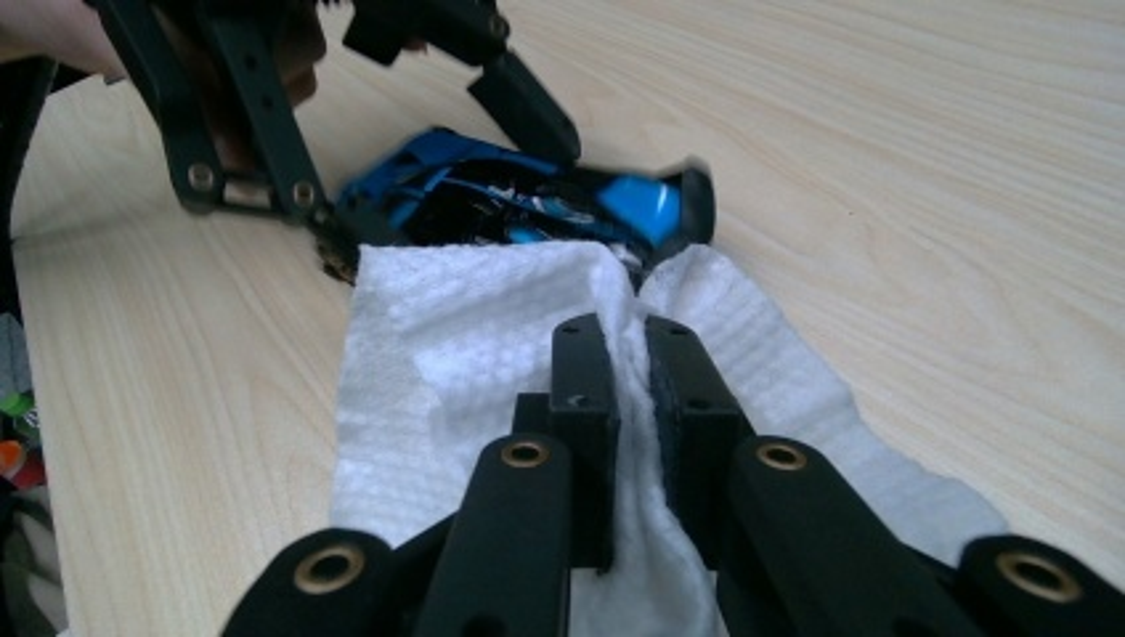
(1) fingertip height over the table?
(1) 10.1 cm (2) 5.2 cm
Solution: (2) 5.2 cm
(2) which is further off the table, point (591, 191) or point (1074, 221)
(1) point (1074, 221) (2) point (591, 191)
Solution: (2) point (591, 191)
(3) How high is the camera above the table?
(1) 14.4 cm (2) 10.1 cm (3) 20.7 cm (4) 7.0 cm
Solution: (1) 14.4 cm
